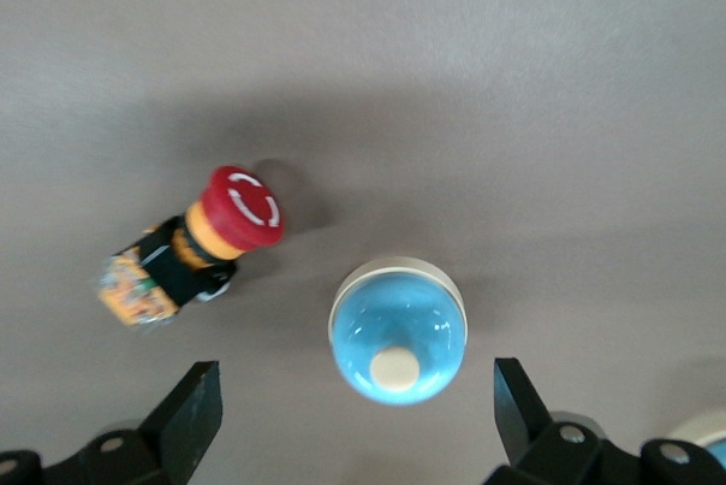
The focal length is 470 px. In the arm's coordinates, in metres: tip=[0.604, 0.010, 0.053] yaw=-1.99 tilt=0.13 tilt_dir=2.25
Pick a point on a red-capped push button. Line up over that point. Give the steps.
Red-capped push button: at (242, 208)
Going straight down, the gripper lands at: (362, 335)
Offset right in the picture ≈ -0.047 m
Offset up in the picture ≈ 0.050 m
Picture right, in the arm's axes = (cos(yaw), sin(yaw)) = (cos(-1.99), sin(-1.99)) = (-0.407, -0.913)
Picture up, in the arm's axes = (-sin(yaw), cos(yaw)) = (0.913, -0.407)
Move = offset right · picture right + offset up · picture up = -0.047 · (-0.407, -0.913) + 0.050 · (0.913, -0.407) = (0.065, 0.023) m
Goal = tip + move = (0.604, 0.010) + (0.065, 0.023) = (0.669, 0.033) m
Distance to move = √(0.065² + 0.023²) = 0.069 m
Lined up before moving (within 0.02 m)? 0.069 ≥ 0.02, so no
